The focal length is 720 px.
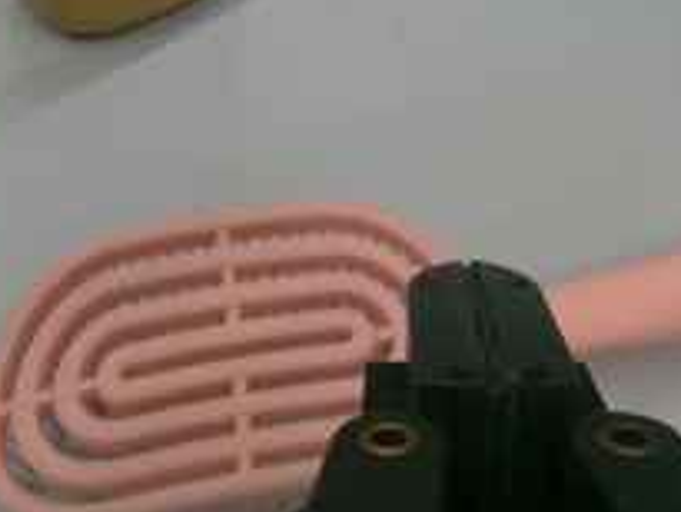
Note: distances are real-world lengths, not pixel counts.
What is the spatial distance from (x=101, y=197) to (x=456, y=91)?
0.125 m

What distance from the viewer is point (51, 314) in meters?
0.183

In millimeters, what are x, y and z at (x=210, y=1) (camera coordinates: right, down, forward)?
(-50, -99, 289)

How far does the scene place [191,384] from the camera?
144 millimetres

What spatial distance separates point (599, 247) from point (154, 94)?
15.9 cm

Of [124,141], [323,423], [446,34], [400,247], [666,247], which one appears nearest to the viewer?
[323,423]

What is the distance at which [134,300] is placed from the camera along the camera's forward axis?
0.170 m

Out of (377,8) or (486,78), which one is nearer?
(486,78)

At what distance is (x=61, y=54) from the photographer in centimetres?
27.3

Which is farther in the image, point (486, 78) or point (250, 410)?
point (486, 78)

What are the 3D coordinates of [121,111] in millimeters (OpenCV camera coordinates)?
(-75, -49, 255)

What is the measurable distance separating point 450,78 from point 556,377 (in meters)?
0.201

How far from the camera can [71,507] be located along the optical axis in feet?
0.506

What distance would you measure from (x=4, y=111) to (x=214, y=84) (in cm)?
7.1

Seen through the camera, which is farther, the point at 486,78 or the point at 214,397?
the point at 486,78

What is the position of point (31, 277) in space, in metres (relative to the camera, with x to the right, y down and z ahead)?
(-0.090, 0.007, 0.217)

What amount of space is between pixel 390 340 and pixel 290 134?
10.6cm

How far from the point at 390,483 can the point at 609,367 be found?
148mm

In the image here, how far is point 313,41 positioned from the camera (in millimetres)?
273

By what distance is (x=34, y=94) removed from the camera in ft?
0.857

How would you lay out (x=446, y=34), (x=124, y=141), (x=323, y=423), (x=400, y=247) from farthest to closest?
1. (x=446, y=34)
2. (x=124, y=141)
3. (x=400, y=247)
4. (x=323, y=423)

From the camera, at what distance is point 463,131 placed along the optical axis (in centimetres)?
24.3

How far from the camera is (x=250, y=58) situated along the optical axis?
26.9 cm
